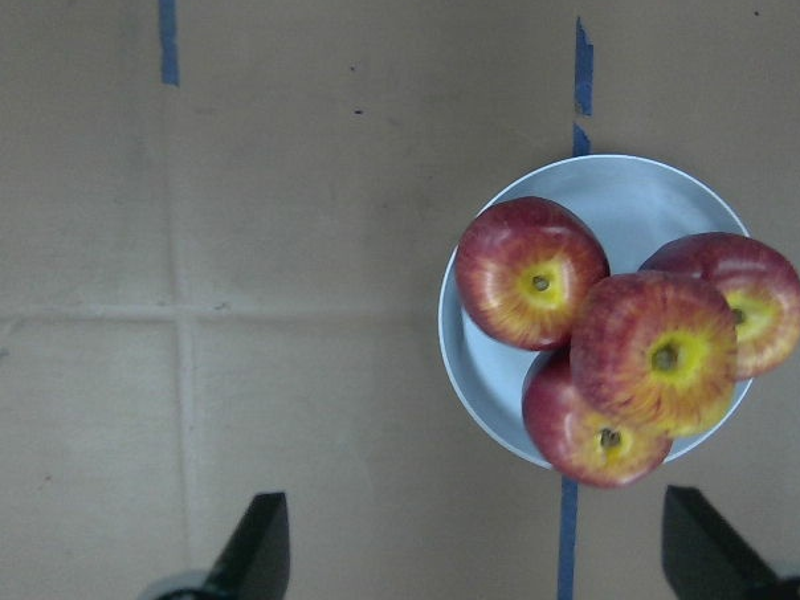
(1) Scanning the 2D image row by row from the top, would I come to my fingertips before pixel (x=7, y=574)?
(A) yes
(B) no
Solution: A
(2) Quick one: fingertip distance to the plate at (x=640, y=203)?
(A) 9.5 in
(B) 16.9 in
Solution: A
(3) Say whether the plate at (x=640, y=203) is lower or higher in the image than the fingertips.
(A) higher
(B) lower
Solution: A
